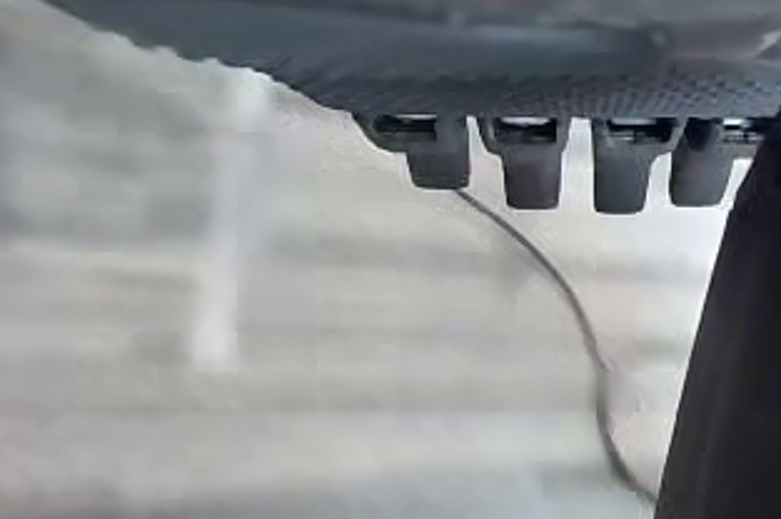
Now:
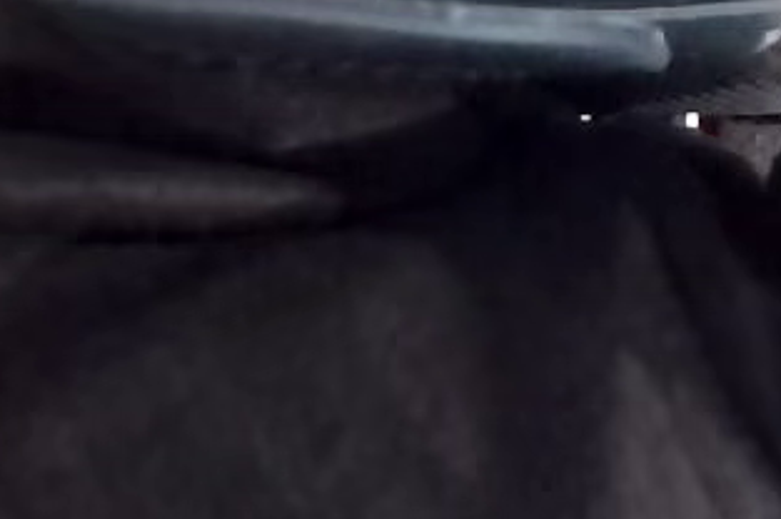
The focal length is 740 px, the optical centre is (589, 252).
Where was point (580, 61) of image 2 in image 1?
on the gripper
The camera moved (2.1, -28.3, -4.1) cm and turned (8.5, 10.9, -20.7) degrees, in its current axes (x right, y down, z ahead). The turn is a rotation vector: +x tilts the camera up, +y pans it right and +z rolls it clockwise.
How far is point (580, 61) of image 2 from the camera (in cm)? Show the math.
Same point in image 1: it moves with the camera, so can't triangulate
Depth ≈ 6.2 cm
